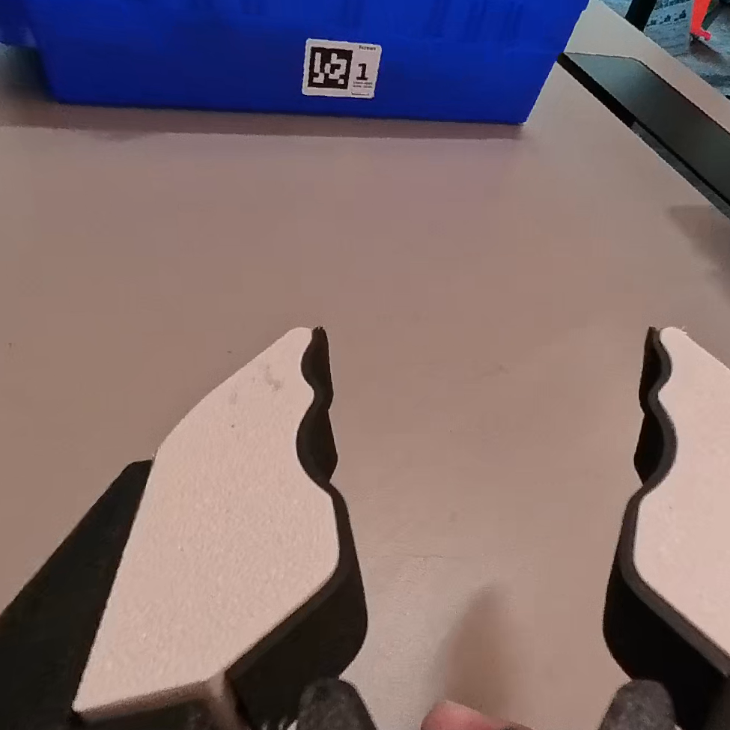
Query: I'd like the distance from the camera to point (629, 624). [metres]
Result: 0.07 meters from the camera.
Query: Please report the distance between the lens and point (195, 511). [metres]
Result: Roughly 0.09 meters.
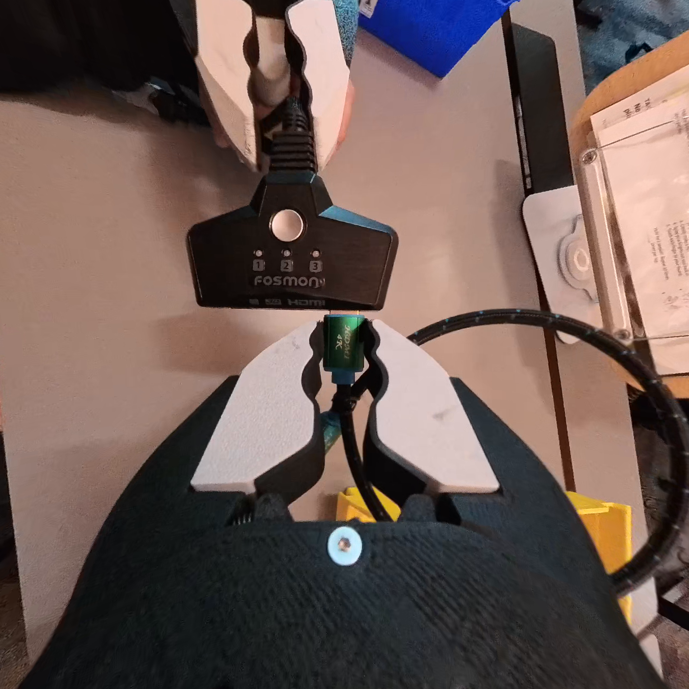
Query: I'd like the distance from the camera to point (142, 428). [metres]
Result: 0.24 meters from the camera.
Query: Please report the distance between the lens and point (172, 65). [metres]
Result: Roughly 0.23 meters.
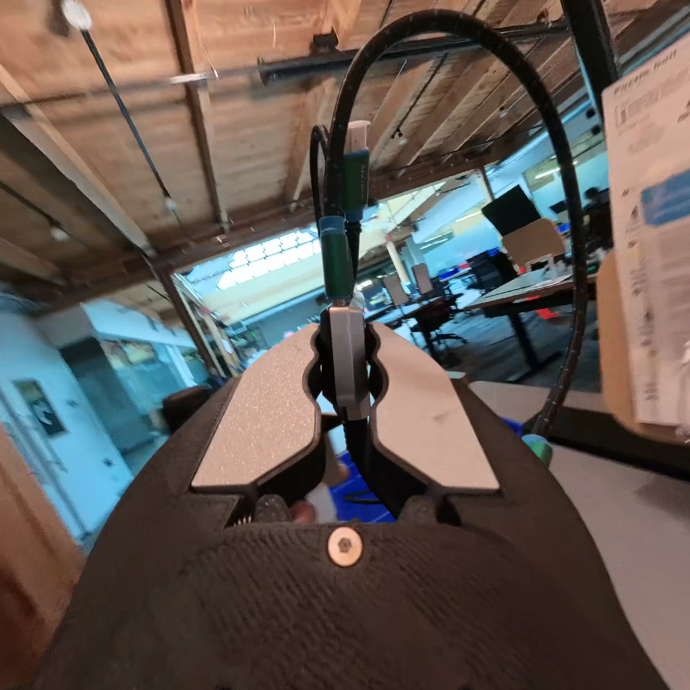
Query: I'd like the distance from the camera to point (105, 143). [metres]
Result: 2.74 meters from the camera.
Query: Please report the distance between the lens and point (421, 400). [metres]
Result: Roughly 0.09 meters.
